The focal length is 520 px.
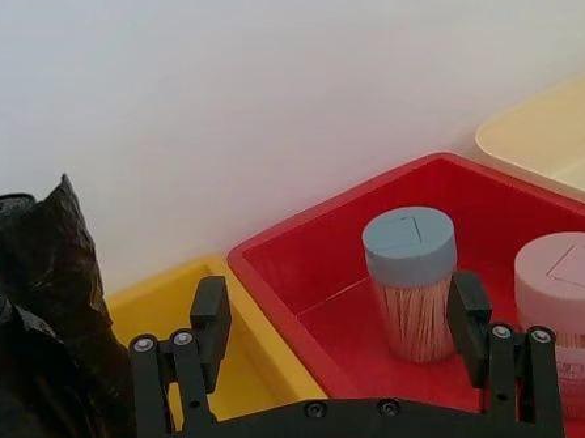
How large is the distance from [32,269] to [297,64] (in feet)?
0.665

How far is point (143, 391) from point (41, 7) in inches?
8.95

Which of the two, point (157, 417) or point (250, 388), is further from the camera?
point (250, 388)

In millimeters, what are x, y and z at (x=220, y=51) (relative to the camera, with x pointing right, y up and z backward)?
(-43, 101, -318)

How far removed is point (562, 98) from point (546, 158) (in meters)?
0.053

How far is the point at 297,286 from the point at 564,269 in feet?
0.621

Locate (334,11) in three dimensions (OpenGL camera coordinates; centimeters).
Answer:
(2.7, 13.4, -33.6)

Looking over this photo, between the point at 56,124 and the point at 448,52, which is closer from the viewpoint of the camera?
the point at 56,124

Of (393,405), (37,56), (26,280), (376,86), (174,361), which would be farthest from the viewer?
(376,86)

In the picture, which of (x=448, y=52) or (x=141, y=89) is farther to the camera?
(x=448, y=52)

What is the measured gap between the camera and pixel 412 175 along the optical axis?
15.23 inches

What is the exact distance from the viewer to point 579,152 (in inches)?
17.86

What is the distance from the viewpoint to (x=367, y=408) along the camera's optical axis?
11.1cm

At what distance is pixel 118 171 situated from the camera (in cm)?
32.0

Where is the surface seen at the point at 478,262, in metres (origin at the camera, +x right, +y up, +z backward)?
(0.140, -0.033, -0.379)

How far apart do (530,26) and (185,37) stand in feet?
0.916

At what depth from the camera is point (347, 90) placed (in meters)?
0.359

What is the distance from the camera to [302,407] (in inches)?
4.45

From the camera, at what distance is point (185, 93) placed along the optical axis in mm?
318

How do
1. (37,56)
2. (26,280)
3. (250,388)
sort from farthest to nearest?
(250,388) > (37,56) > (26,280)

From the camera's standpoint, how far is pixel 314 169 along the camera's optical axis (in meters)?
0.370

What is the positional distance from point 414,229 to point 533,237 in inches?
3.64

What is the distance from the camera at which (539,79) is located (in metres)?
0.432
